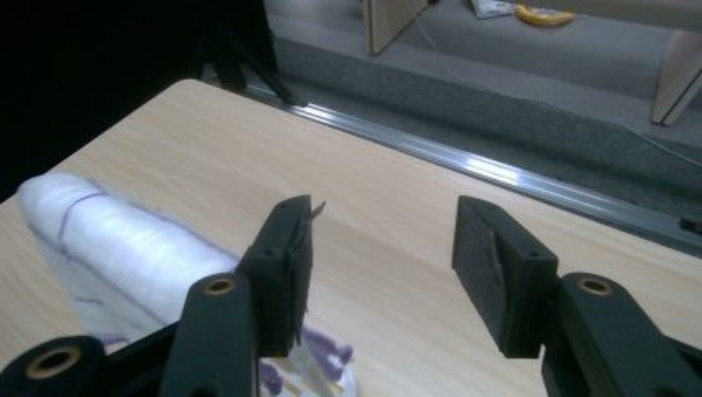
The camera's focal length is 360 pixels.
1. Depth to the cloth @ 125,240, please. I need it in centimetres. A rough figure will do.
14
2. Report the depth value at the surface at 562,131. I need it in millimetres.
1285
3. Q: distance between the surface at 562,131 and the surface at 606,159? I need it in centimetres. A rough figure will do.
17
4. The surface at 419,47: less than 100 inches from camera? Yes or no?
Yes.
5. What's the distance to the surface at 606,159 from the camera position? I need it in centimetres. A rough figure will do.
119
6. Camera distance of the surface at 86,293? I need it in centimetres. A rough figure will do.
18
